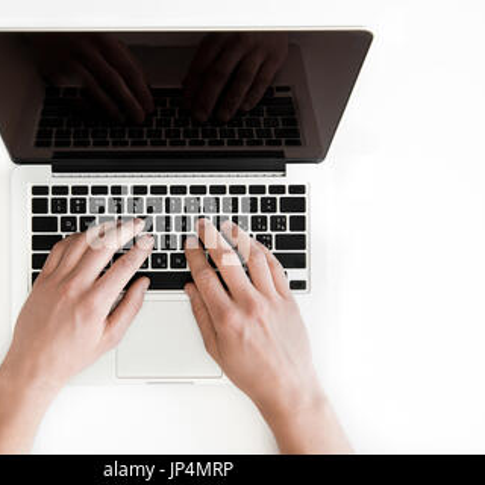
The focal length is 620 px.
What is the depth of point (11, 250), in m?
0.61
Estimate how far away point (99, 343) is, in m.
0.59
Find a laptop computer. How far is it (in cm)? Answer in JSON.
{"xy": [162, 153], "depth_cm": 59.1}
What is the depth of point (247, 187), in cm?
60.9
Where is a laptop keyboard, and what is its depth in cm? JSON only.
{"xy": [173, 220], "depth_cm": 60.8}
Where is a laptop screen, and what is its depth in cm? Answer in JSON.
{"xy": [165, 91], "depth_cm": 53.3}
